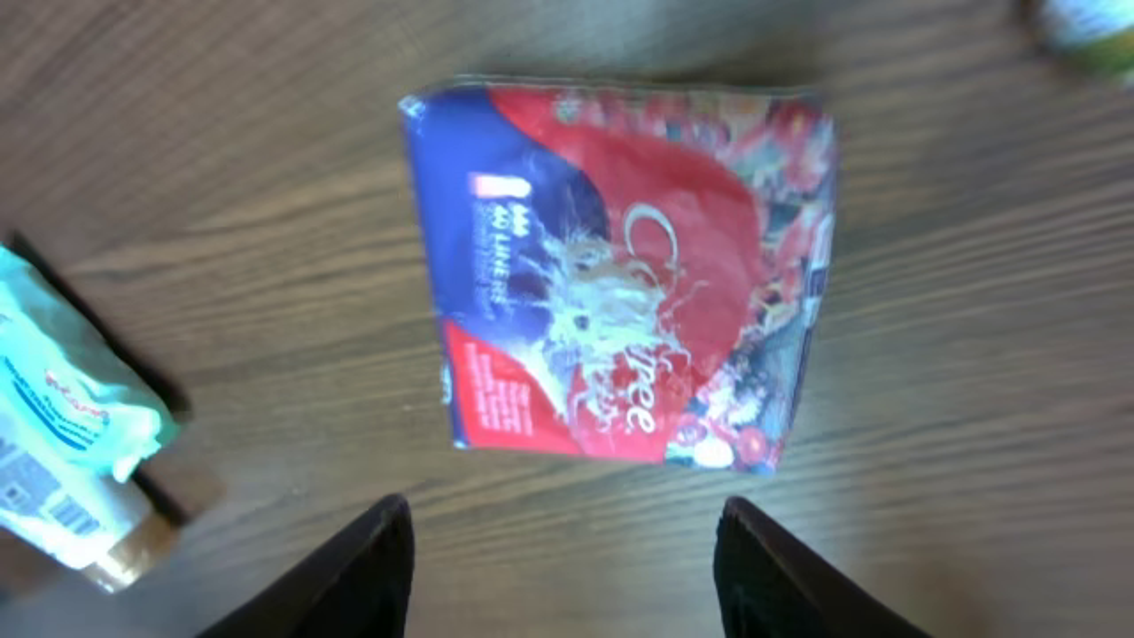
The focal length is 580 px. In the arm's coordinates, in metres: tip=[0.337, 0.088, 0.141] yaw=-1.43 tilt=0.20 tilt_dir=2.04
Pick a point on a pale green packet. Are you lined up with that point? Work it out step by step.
Pale green packet: pixel (77, 396)
Going straight down, the gripper lands at: (616, 304)
Error right in the picture ≈ -0.271 m
Error up in the picture ≈ -0.095 m
Picture right, in the arm's axes = (cos(yaw), sin(yaw)) = (cos(-1.43), sin(-1.43)) = (0.140, -0.990)
Picture up, in the arm's axes = (-sin(yaw), cos(yaw)) = (0.990, 0.140)
Move = error right · picture right + error up · picture up = -0.271 · (0.140, -0.990) + (-0.095) · (0.990, 0.140) = (-0.132, 0.255) m
Goal = tip + move = (0.337, 0.088) + (-0.132, 0.255) = (0.205, 0.343) m
Length of the move = √((-0.132)² + 0.255²) = 0.287 m
Lined up (within 0.02 m)? 0.287 ≥ 0.02, so no
